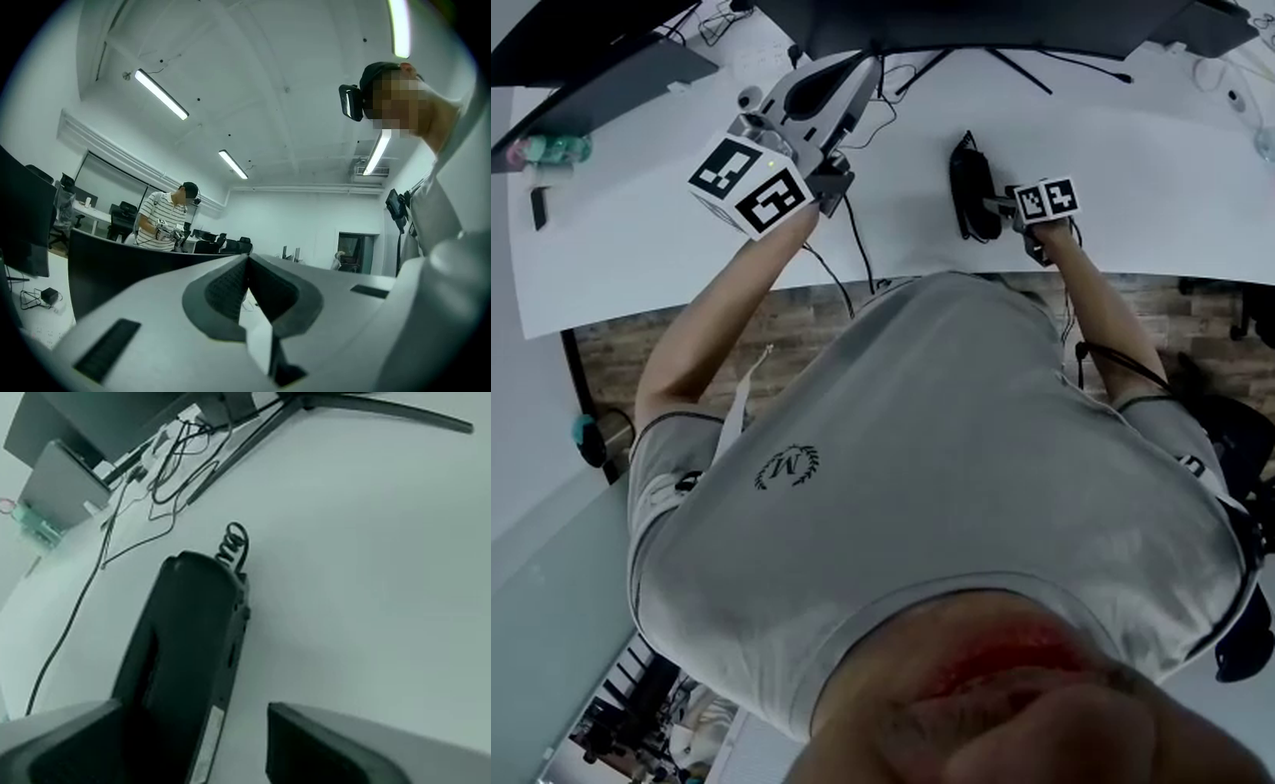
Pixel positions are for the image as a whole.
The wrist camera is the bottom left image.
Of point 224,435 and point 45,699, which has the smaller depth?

point 45,699

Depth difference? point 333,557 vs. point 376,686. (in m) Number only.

0.054

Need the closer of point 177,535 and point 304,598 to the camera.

point 304,598

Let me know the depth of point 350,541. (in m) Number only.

0.183

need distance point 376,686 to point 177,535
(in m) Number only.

0.271

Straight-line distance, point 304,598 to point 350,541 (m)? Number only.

0.055

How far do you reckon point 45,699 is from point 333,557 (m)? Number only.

0.403

